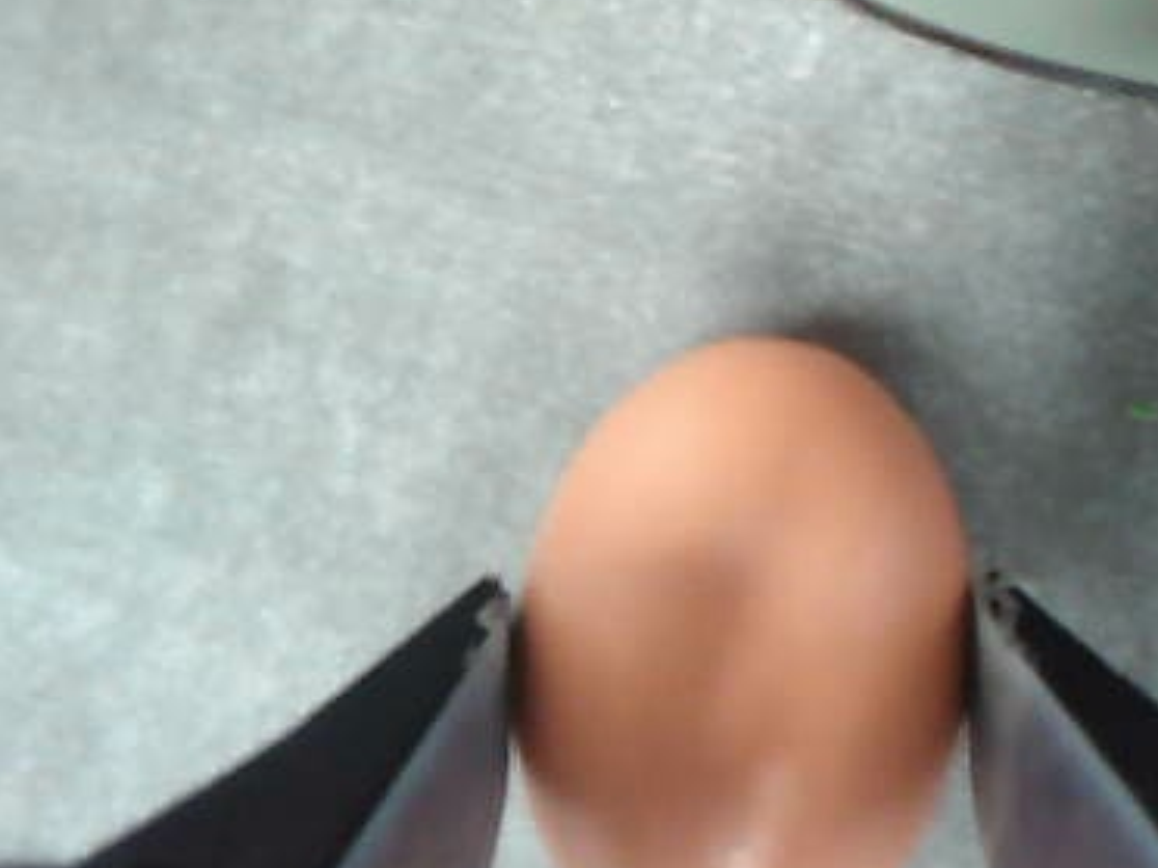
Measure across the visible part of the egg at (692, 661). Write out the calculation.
Actual size ≈ 3.8 cm
Edges: (518, 661), (966, 661)
Size in pixels = 966 - 518 = 448 px
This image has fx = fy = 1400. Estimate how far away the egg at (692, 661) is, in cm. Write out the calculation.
Depth = focal length × actual size / size in pixels = 1400 × 3.8 / 448 = 11.9 cm
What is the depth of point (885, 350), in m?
0.156
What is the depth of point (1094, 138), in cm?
15.7
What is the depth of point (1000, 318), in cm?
15.5
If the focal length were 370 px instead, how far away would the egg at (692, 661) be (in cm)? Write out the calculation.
Depth = focal length × actual size / size in pixels = 370 × 3.8 / 448 = 3.1 cm
